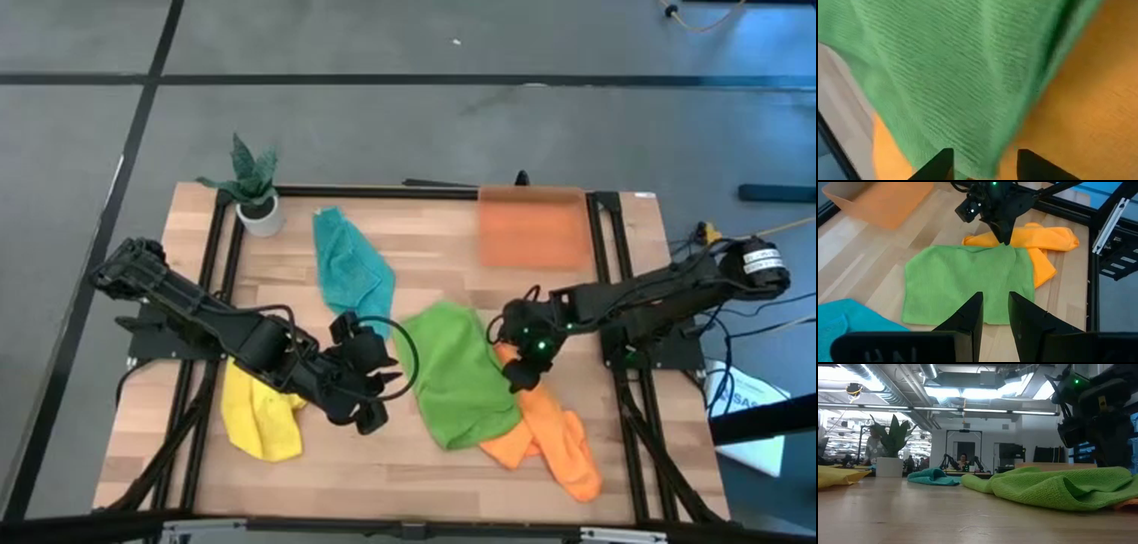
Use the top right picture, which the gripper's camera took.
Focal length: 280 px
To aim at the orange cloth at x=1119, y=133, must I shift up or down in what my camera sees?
Up in the wrist-cam view.
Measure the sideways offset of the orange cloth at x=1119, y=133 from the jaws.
That's 0.039 meters right.
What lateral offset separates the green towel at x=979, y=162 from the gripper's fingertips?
My estimate is 0.005 meters left.
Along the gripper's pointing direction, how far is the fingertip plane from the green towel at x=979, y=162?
0.011 meters forward.
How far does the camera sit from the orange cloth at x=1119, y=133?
Close to 0.088 meters.
